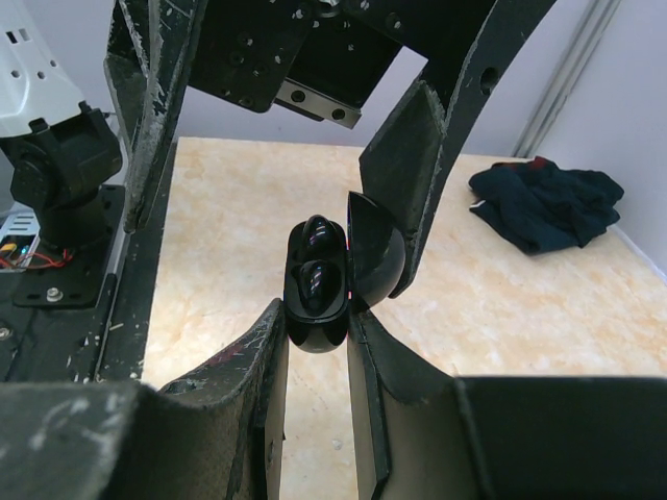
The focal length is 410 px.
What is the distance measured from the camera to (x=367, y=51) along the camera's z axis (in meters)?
0.165

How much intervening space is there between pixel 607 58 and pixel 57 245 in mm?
879

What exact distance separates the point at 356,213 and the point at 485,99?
0.199ft

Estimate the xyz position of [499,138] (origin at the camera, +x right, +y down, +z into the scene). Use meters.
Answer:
(0.348, -0.242, 0.851)

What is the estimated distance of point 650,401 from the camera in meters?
0.033

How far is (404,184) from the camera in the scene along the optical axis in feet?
0.471

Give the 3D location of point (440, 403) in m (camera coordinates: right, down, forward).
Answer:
(0.011, 0.015, 0.040)

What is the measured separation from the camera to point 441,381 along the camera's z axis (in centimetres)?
7.6

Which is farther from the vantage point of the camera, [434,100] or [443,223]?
[443,223]

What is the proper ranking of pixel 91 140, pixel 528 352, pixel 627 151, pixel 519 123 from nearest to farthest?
pixel 91 140, pixel 528 352, pixel 627 151, pixel 519 123

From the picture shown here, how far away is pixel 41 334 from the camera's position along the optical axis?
1.202 ft

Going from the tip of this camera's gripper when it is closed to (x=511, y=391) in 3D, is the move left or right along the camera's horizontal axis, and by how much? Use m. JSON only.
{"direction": "right", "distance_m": 0.018}

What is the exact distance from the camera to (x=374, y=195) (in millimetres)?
162

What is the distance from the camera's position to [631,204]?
2.172 ft

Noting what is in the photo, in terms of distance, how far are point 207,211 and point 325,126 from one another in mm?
320

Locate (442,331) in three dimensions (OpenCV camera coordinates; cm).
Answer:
(12.2, 8.8, 45.7)

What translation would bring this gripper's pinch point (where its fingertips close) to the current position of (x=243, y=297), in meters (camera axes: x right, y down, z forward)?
(-0.094, 0.028, 0.295)

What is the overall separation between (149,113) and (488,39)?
107mm

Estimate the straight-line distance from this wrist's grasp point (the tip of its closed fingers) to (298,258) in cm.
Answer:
2.4

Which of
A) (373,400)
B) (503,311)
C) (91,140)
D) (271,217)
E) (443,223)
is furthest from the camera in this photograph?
(443,223)

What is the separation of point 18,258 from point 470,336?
0.490m

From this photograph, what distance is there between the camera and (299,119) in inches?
28.98

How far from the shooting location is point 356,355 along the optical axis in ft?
0.375

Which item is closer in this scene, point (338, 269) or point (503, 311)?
point (338, 269)

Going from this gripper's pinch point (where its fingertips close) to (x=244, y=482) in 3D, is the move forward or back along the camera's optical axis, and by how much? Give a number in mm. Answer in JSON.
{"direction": "back", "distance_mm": 83}

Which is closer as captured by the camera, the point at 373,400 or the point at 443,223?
the point at 373,400

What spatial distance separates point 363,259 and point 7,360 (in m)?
0.371
